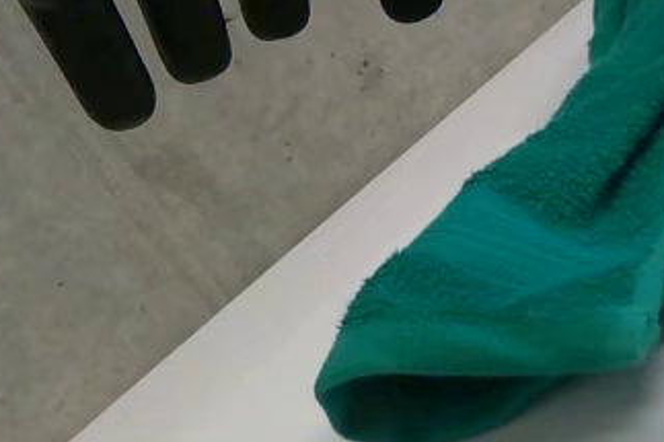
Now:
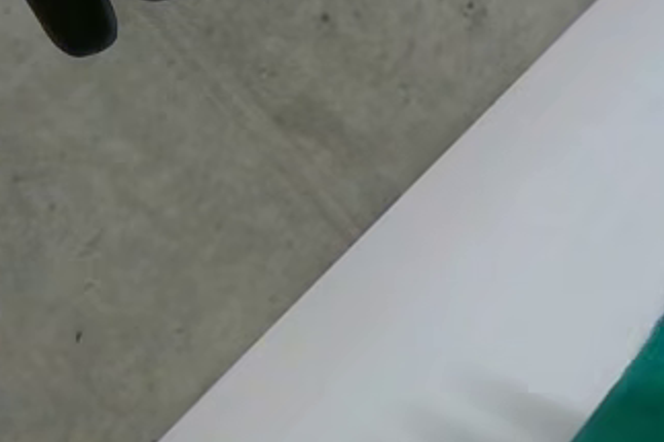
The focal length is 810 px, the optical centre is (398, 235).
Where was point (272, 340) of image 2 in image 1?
[110, 416]
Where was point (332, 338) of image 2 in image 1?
[163, 418]
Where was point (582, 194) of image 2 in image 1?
hidden
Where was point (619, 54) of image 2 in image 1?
[511, 120]
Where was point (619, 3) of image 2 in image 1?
[522, 71]
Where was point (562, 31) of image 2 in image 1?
[464, 98]
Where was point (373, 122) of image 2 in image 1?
[249, 179]
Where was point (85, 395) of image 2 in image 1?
out of view
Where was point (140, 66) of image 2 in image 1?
out of view
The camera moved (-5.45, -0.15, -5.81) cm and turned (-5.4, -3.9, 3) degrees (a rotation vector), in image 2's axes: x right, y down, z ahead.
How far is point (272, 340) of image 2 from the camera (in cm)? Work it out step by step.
In image 1: (110, 416)
Lens distortion: small
Corrected for the turn = (110, 416) rotated by (5.4, 3.9, -3) degrees = (182, 347)
Shift in x = 182 - 272 = -90 px
Pixels from centre = 182 - 398 = -216 px
Depth = (focal length * move right - pixels from centre * move ahead) / shift = (810 * (-5.45) - (-216) * (-5.81)) / (-90) = (-4414.5 - 1254.96) / (-90) = -5669.46 / (-90) = 63.0 cm
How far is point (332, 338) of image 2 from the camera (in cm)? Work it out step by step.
In image 1: (163, 418)
Lens distortion: small
Corrected for the turn = (163, 418) rotated by (5.4, 3.9, -3) degrees = (233, 347)
Shift in x = 233 - 332 = -99 px
Pixels from centre = 233 - 398 = -165 px
Depth = (focal length * move right - pixels from centre * move ahead) / shift = (810 * (-5.45) - (-165) * (-5.81)) / (-99) = (-4414.5 - 958.65) / (-99) = -5373.15 / (-99) = 54.3 cm
